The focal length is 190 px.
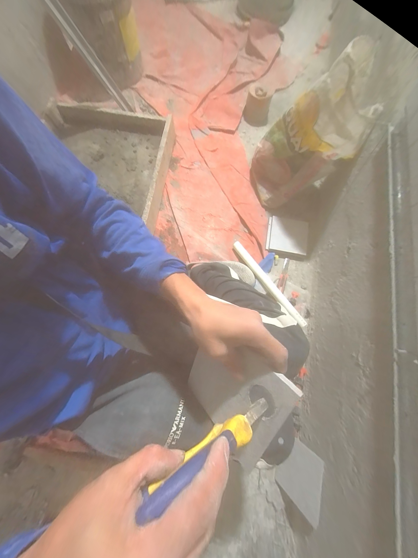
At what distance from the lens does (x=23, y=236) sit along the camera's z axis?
16.9 centimetres

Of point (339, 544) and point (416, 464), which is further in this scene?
point (339, 544)

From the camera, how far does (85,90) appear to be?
1.026m

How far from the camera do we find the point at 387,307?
41.4 cm

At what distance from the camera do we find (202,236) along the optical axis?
814 millimetres

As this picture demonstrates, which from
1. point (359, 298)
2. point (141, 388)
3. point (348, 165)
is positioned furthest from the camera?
point (348, 165)

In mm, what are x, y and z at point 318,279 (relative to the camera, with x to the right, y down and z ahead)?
(417, 2, 724)

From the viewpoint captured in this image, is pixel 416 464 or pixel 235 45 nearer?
pixel 416 464

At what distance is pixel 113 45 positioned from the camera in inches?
32.38

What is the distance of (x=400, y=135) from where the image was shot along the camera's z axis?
1.534 feet

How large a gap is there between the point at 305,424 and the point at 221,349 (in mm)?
642

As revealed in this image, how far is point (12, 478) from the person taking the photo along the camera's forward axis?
1.910ft

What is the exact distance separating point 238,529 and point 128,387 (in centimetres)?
68.7

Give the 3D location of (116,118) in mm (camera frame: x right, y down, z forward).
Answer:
(-418, -727, 861)

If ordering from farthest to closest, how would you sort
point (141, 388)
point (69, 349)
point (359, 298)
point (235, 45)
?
point (235, 45)
point (359, 298)
point (141, 388)
point (69, 349)

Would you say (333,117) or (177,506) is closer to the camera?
(177,506)

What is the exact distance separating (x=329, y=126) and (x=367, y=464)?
83.0 centimetres

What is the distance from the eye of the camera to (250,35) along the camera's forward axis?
1.135 metres

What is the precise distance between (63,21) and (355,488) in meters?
1.532

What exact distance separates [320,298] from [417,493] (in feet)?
1.548

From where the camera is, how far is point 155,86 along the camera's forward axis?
100.8 cm

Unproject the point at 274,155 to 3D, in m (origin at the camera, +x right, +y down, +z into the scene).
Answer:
(0.254, -0.478, 0.734)

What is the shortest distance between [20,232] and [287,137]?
781 mm
